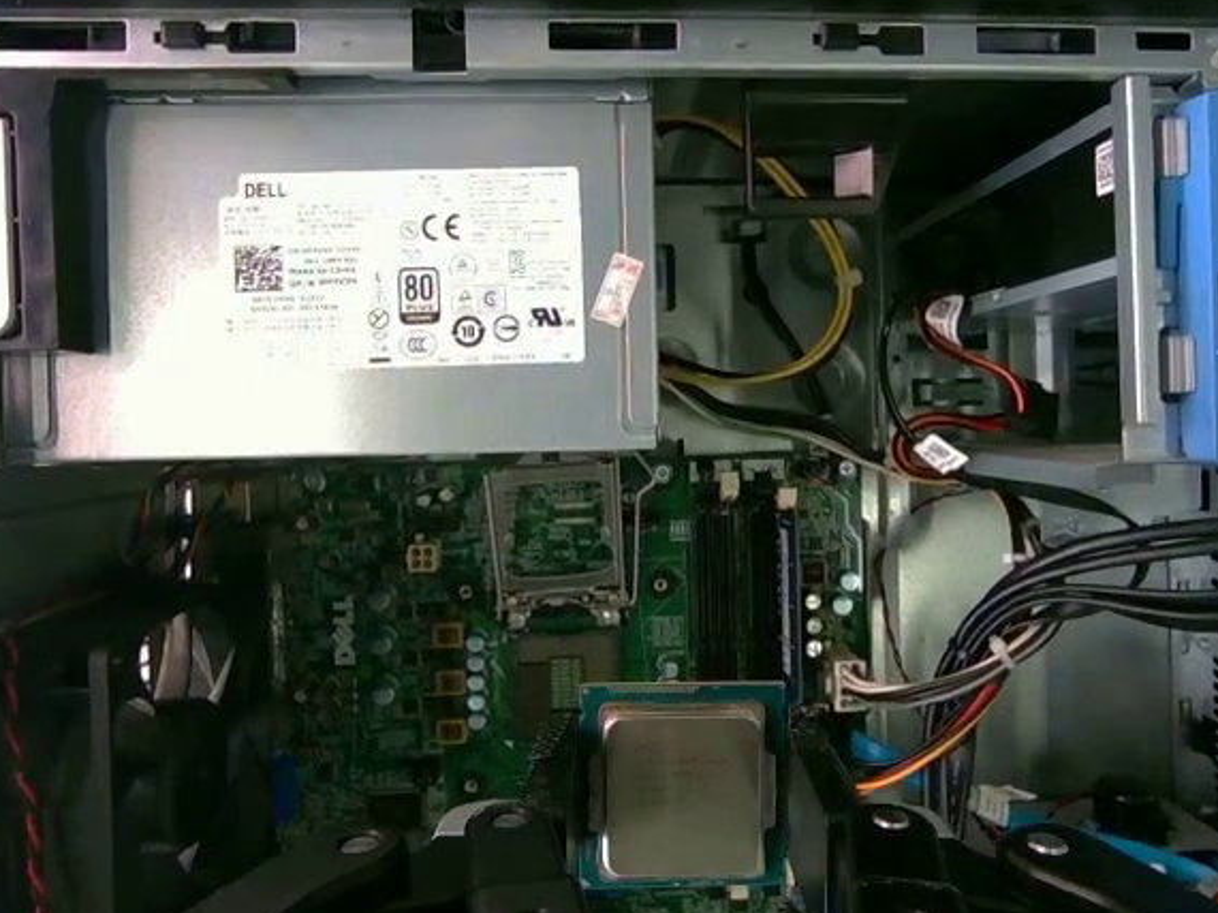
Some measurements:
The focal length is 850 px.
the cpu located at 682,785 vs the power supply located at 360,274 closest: the cpu
